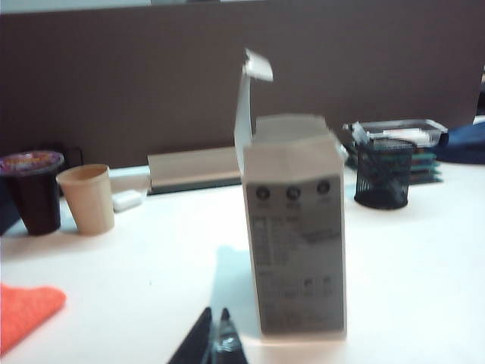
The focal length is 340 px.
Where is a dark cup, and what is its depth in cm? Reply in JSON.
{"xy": [35, 189], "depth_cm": 49.5}
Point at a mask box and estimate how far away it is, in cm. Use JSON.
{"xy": [300, 227], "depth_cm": 26.7}
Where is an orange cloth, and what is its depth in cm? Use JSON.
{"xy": [27, 306], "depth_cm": 35.0}
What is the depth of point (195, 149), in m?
0.765
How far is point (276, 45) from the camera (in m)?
0.706
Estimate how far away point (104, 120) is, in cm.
71.2
